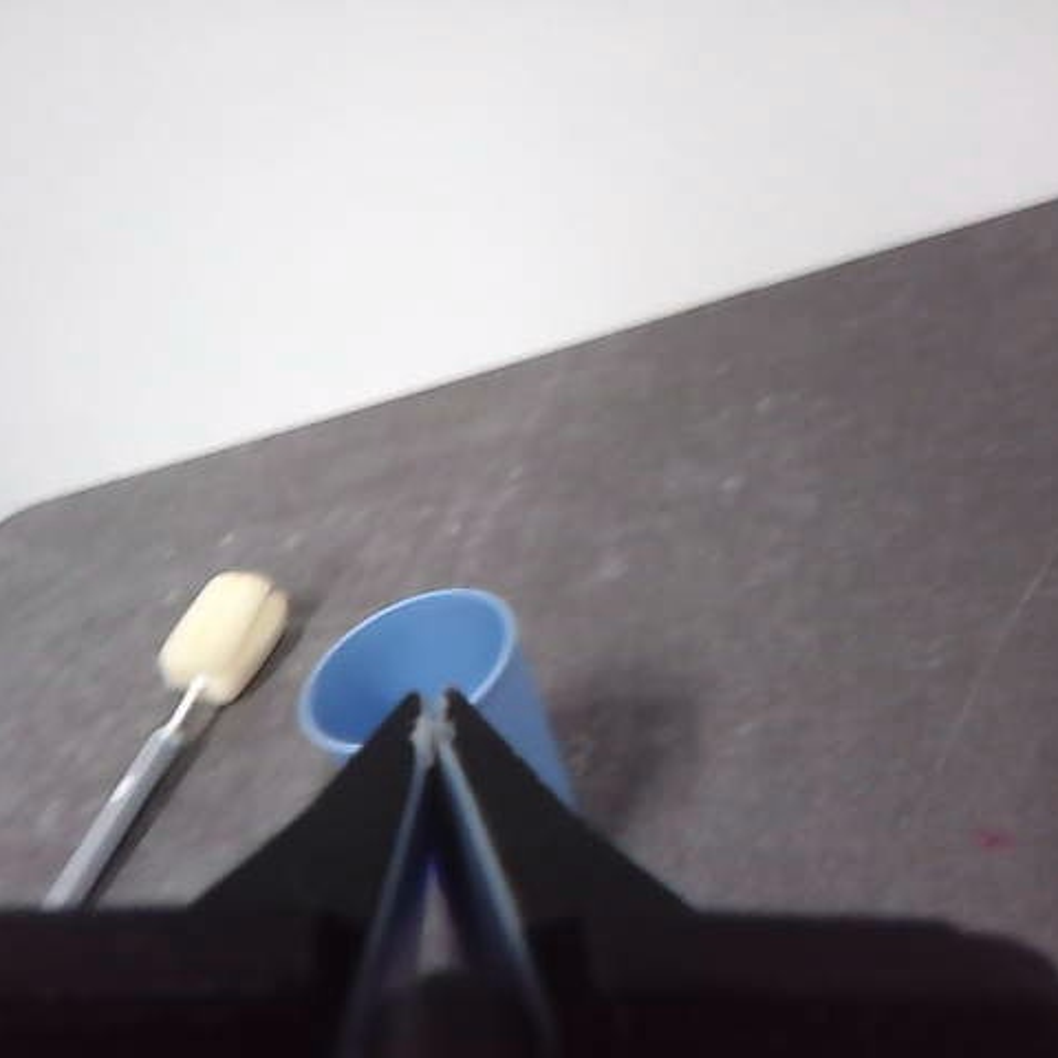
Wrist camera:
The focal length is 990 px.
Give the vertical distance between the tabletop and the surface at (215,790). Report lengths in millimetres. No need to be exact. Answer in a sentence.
Its height is 0 millimeters.
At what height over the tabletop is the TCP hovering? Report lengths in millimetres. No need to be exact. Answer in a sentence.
I'd estimate 217 millimeters.
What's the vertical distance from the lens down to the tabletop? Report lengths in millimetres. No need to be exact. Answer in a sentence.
The camera is at 299 millimeters.
